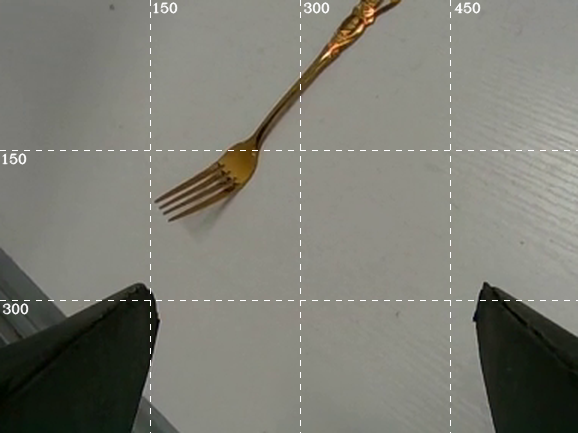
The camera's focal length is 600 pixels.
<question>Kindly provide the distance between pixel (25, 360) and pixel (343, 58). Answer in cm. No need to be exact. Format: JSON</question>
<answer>{"answer_cm": 29}</answer>
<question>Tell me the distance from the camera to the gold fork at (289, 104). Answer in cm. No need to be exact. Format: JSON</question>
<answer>{"answer_cm": 37}</answer>
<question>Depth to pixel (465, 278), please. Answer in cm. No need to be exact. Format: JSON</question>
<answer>{"answer_cm": 29}</answer>
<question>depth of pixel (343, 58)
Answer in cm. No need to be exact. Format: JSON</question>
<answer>{"answer_cm": 36}</answer>
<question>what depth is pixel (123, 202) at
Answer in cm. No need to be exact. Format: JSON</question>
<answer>{"answer_cm": 43}</answer>
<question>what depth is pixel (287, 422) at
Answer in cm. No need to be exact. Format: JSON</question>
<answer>{"answer_cm": 32}</answer>
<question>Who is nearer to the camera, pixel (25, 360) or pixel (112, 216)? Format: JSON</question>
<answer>{"answer": "pixel (25, 360)"}</answer>
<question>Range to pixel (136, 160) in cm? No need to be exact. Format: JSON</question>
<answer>{"answer_cm": 43}</answer>
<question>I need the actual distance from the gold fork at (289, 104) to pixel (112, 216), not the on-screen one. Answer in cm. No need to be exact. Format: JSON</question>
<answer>{"answer_cm": 15}</answer>
